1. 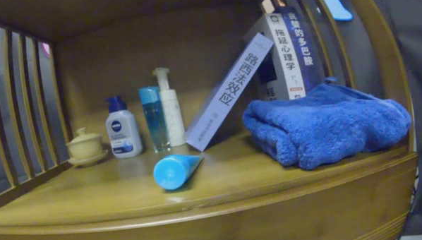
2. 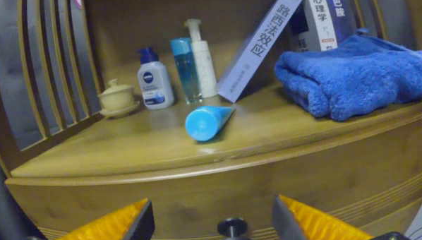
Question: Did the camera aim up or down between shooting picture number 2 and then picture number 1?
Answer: Up

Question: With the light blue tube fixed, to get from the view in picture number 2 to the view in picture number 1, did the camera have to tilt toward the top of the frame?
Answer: Yes

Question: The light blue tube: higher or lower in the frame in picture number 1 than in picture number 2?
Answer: Lower

